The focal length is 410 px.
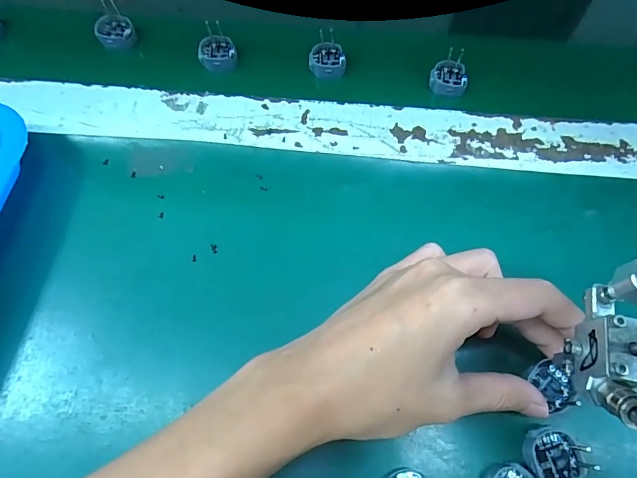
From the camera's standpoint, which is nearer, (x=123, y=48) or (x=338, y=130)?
(x=338, y=130)

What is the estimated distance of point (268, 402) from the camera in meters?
0.18

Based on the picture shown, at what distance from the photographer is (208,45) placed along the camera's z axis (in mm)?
333

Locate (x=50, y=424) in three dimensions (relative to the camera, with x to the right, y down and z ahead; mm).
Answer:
(-140, 98, 228)

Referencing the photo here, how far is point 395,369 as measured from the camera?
6.86 inches

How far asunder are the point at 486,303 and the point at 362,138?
159 mm

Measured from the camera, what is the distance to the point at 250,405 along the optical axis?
0.18 meters

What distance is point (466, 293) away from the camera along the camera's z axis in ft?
0.56

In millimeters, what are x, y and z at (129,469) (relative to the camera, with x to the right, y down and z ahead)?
(-80, 98, 181)

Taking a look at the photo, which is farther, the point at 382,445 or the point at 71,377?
the point at 71,377

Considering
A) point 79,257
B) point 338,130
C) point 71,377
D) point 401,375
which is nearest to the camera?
point 401,375

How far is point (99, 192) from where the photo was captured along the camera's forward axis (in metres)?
0.28

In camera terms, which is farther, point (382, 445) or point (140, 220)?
point (140, 220)

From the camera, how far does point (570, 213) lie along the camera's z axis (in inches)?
10.12

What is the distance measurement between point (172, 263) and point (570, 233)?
0.25m

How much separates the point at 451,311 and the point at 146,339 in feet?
0.56

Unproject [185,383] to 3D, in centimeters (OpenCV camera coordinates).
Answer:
(-7.3, 7.9, 23.2)

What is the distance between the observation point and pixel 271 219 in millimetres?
267

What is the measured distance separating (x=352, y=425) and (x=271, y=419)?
0.114 feet

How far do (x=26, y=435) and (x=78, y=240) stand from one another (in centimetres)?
11.1

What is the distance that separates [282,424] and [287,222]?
0.13 meters

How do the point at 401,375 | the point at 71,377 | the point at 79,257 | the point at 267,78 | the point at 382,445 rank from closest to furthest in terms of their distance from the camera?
the point at 401,375, the point at 382,445, the point at 71,377, the point at 79,257, the point at 267,78

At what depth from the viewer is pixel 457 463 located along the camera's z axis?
8.23 inches
